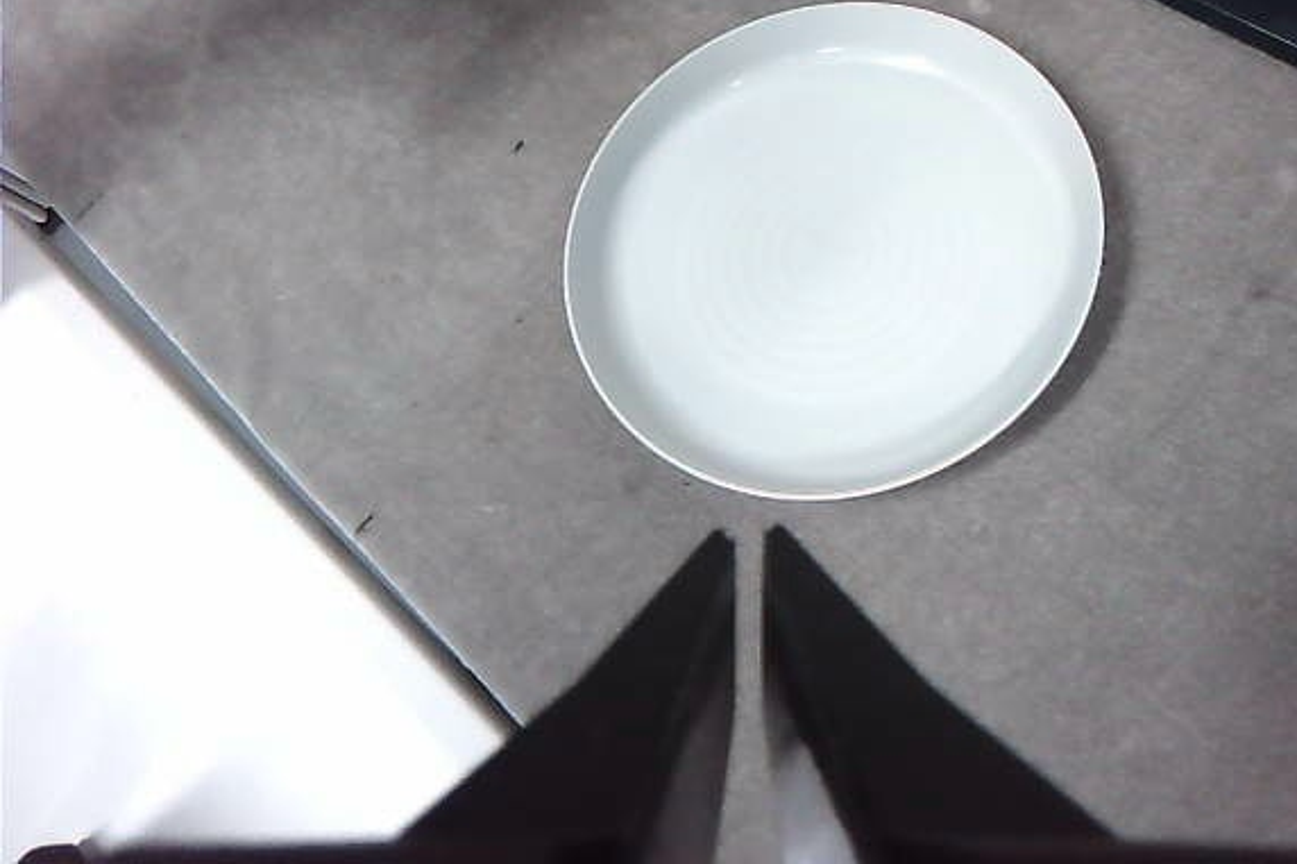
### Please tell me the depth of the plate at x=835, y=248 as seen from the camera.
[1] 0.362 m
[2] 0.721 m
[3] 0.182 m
1

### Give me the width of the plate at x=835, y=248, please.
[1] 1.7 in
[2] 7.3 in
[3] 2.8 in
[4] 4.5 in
2

